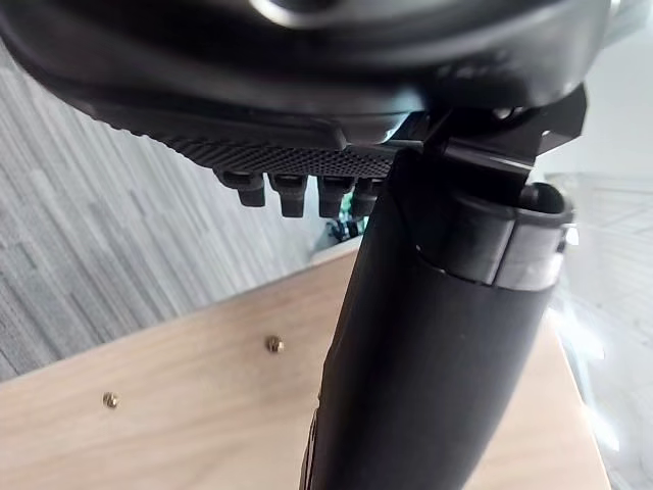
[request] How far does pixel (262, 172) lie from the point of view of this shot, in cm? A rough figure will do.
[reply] 9 cm
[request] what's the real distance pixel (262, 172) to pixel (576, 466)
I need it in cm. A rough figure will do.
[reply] 17 cm
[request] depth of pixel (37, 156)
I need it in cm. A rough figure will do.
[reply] 83 cm
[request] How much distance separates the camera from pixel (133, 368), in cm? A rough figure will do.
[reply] 16 cm
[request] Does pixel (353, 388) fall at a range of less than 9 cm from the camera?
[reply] yes
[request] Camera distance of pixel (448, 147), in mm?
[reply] 48 mm
